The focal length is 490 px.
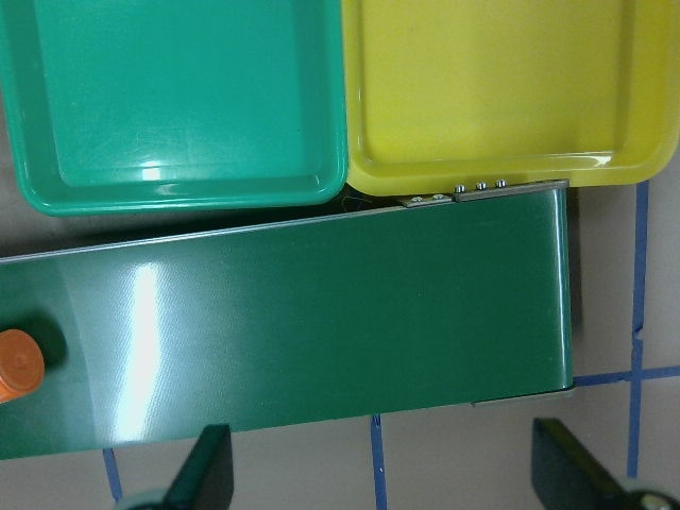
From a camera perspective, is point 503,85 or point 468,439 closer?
point 503,85

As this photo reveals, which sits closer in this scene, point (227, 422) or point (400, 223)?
point (400, 223)

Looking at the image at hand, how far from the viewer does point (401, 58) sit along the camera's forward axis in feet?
1.26

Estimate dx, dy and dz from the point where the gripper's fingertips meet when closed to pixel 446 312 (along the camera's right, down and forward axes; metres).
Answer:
(0.064, -0.016, 0.196)

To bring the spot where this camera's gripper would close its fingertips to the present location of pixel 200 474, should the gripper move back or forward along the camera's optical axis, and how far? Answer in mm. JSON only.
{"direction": "back", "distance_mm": 43}

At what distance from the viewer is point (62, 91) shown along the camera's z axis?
0.38m

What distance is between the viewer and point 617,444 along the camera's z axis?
1.504 ft

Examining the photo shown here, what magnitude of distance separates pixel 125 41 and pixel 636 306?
47.3 cm

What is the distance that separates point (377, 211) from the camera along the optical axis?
0.34m

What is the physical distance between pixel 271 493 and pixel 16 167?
0.35 meters

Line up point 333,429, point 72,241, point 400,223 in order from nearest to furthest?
point 400,223 < point 72,241 < point 333,429

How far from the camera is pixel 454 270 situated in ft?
1.15

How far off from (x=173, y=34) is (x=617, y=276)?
0.41 meters

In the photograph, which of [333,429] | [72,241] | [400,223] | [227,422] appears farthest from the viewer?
[333,429]

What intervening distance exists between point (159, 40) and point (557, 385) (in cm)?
39.5

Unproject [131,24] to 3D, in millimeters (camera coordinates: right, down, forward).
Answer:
(-159, -174, 372)

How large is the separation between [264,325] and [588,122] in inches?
11.82

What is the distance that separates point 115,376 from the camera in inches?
14.24

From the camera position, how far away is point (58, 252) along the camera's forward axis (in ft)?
1.14

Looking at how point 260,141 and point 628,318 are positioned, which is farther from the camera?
point 628,318

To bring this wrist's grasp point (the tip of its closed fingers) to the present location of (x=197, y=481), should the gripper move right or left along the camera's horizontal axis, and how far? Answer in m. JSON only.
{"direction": "left", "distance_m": 0.045}

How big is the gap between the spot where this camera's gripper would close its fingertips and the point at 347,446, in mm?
315

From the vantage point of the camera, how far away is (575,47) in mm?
383

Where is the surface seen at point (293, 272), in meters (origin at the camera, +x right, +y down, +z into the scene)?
(-0.034, 0.012, 0.348)

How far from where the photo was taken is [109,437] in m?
0.37

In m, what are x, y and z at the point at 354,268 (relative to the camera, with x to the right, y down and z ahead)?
(0.009, 0.009, 0.348)

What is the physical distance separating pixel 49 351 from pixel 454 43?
38.0 cm
